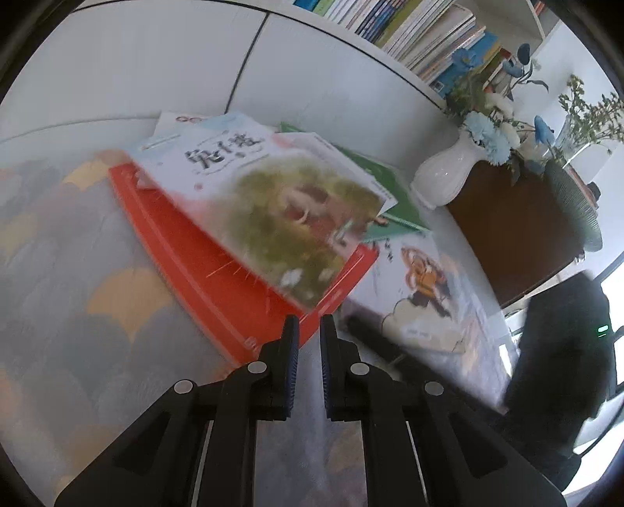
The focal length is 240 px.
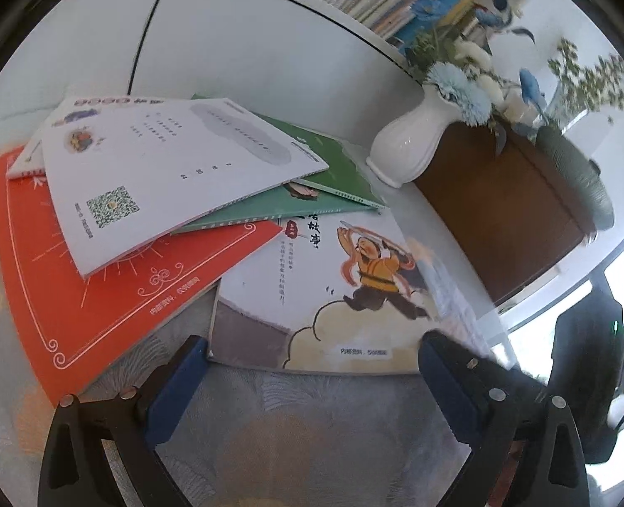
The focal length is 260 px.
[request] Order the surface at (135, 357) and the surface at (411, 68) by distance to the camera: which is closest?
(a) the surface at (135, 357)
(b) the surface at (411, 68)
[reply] a
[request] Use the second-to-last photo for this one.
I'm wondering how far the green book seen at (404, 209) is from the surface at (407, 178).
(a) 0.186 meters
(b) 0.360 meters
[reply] a
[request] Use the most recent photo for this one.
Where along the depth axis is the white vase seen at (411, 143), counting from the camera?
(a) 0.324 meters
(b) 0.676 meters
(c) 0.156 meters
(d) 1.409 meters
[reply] a
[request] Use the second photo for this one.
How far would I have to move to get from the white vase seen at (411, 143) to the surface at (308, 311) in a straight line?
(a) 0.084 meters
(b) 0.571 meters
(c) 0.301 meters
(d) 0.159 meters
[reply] c
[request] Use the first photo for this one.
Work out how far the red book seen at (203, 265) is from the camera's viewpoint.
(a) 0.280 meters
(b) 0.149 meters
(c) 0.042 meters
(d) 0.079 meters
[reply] b
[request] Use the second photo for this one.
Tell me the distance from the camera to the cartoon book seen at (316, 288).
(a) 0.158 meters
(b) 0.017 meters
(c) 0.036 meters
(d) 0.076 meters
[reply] a
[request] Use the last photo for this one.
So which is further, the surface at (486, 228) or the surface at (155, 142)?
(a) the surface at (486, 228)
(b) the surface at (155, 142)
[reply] a
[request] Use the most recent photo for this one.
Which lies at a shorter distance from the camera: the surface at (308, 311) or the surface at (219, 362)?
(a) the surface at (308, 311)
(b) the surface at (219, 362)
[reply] b
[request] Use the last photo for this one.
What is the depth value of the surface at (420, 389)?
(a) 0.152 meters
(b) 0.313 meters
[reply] a
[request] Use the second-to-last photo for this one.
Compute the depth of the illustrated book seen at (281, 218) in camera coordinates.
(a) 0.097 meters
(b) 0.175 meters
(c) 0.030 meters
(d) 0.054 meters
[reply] b
